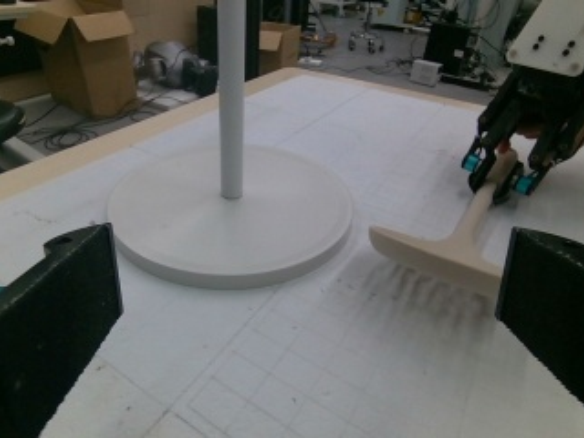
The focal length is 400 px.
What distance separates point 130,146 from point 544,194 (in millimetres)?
443

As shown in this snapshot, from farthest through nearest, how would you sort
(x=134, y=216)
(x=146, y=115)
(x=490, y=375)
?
(x=146, y=115), (x=134, y=216), (x=490, y=375)

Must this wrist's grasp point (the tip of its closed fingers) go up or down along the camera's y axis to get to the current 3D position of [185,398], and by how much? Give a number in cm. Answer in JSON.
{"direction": "down", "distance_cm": 8.4}

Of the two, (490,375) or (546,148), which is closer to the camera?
(490,375)

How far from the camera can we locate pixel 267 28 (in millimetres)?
2718

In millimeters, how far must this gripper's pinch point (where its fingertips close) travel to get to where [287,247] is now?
175

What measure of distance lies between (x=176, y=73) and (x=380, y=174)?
2.324m

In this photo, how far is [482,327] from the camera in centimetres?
25.4

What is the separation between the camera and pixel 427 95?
67.8 centimetres

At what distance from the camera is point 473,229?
0.290m

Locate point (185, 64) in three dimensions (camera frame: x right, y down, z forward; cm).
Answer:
(-66.9, -96.3, 241.7)

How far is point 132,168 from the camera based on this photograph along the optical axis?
1.295 feet

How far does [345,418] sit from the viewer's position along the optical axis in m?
0.194

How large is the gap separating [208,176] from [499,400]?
0.907ft

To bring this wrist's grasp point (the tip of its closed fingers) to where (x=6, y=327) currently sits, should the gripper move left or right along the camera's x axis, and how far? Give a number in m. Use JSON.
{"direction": "left", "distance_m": 0.044}

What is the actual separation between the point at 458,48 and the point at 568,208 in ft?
10.730

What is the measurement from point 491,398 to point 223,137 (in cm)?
24.3

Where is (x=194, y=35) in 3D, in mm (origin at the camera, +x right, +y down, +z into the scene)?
(-750, -1403, 2962)

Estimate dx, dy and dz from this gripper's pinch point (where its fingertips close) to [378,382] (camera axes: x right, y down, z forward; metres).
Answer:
(0.042, 0.081, 0.101)

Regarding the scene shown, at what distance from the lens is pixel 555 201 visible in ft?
1.322

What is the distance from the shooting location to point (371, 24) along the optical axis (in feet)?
13.736

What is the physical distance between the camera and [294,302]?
25.8 cm

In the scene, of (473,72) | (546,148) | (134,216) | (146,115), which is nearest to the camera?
(134,216)

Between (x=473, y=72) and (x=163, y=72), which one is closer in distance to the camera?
(x=163, y=72)

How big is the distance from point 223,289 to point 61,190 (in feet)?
0.659

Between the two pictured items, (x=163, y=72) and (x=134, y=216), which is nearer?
(x=134, y=216)

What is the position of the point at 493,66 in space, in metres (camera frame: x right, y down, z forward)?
(1.705, -1.296, 3.447)
